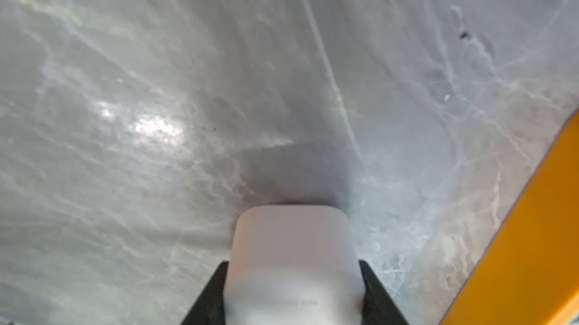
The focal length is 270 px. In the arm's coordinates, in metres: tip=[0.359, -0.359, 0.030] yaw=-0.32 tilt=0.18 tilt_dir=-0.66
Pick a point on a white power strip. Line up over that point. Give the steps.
White power strip: pixel (292, 261)
Where the gripper would land: (295, 275)
Gap right in the image: about -0.002 m
Gap up in the image: about 0.022 m
Image right, in the arm's axes = (cos(yaw), sin(yaw)) = (cos(-0.32), sin(-0.32)) = (0.949, -0.315)
Image up, in the arm's axes = (-sin(yaw), cos(yaw)) = (0.315, 0.949)
Move = gap right * image right + gap up * image up = -0.002 * (0.949, -0.315) + 0.022 * (0.315, 0.949) = (0.005, 0.022) m
Goal = tip + move = (0.359, -0.359) + (0.005, 0.022) = (0.364, -0.337) m
Distance to move = sqrt(0.005^2 + 0.022^2) = 0.023 m
Lined up before the move (within 0.02 m)? 0.023 >= 0.02, so no
